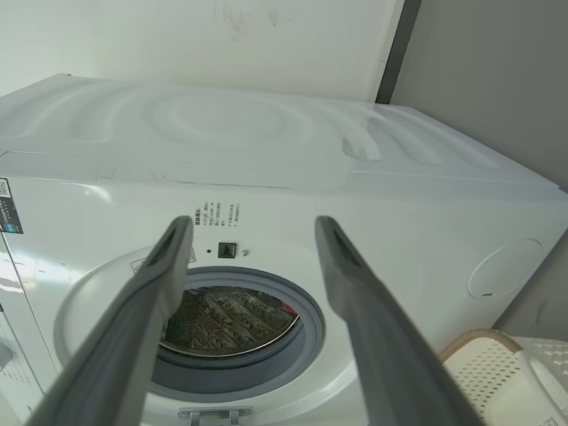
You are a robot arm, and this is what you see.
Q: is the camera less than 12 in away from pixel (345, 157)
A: no
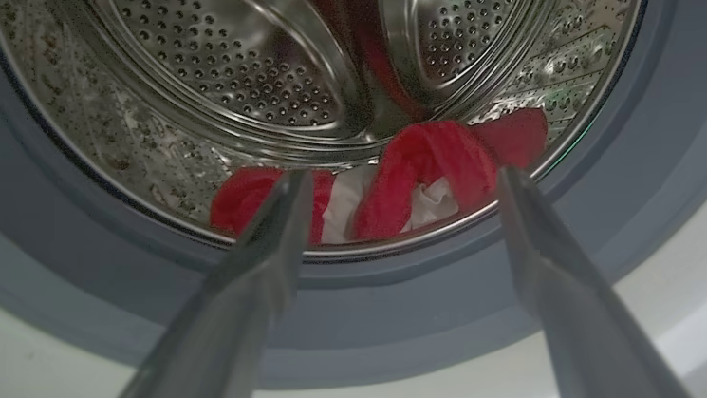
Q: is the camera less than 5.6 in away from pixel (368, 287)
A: no
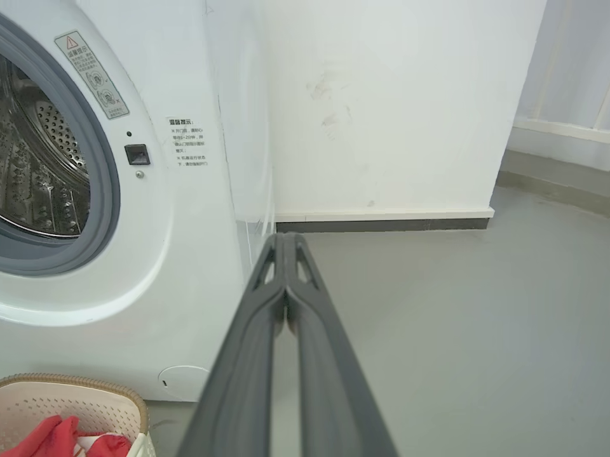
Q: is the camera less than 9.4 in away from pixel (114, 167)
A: no
